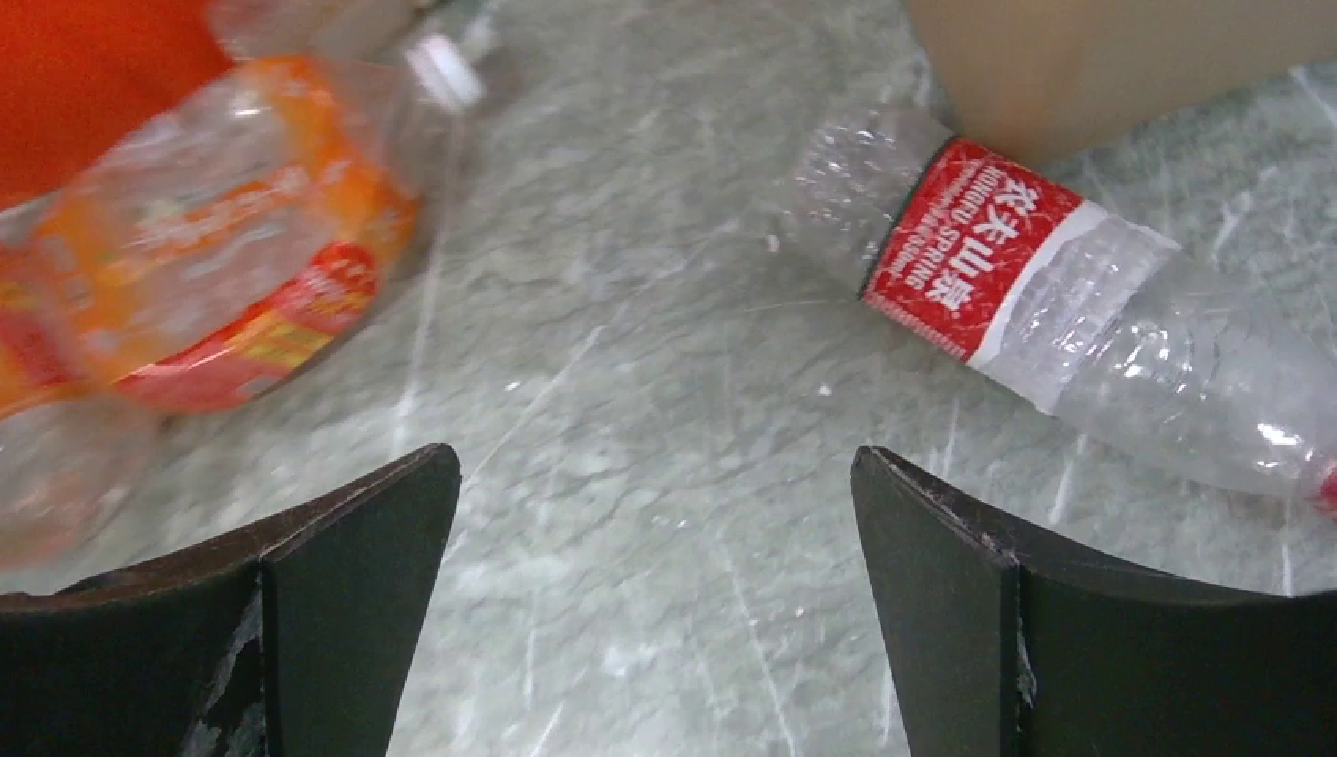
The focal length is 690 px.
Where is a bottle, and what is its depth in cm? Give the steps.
Pixel: (1055, 295)
Edges: (1032, 401), (1125, 220)
Span in pixels = sqrt((1125 - 1032)**2 + (401 - 220)**2) = 203 px
Physical span ~ 6.8 cm
Depth = focal length * physical span / span in pixels = 690 * 6.8 / 203 = 23.1 cm
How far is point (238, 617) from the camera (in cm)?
7.7
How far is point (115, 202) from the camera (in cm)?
27.9
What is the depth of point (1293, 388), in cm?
21.7
